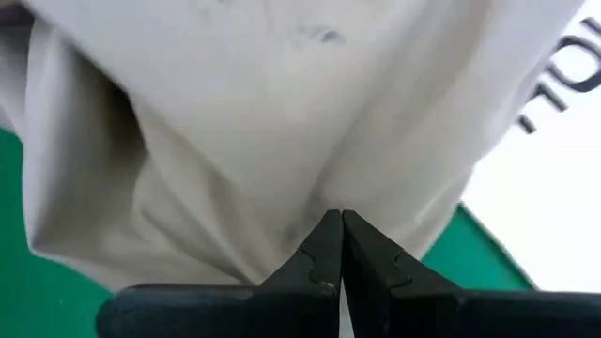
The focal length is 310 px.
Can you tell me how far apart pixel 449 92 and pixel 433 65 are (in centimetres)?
1.7

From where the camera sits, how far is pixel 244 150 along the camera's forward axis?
134 millimetres

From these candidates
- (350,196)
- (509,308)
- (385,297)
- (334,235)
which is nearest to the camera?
(509,308)

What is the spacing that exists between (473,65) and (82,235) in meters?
0.203

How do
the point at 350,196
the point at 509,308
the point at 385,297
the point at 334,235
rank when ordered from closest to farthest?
the point at 509,308
the point at 385,297
the point at 334,235
the point at 350,196

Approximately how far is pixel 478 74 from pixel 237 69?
118 millimetres

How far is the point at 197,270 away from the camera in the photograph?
132 millimetres

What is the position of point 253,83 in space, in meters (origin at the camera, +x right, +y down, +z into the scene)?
(-0.023, -0.041, 0.139)

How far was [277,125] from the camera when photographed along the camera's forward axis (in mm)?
136

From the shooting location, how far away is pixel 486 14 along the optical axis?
0.155 meters

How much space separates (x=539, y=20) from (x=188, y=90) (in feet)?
0.600

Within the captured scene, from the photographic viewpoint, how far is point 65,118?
128mm

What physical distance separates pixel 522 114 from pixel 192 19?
0.555 ft

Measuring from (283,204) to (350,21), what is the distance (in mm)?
96

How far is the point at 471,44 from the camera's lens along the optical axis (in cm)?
15.3

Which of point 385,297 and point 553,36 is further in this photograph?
point 553,36

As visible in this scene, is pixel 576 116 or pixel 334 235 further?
pixel 576 116

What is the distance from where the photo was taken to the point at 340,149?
0.137m

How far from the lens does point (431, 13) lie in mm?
155

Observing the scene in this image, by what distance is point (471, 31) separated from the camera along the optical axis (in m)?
0.155

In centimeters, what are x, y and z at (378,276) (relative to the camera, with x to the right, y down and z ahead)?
(1.5, 2.1, 6.2)

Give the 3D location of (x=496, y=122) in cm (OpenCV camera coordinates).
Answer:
(9.6, -2.5, 15.0)

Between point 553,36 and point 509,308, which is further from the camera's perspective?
point 553,36
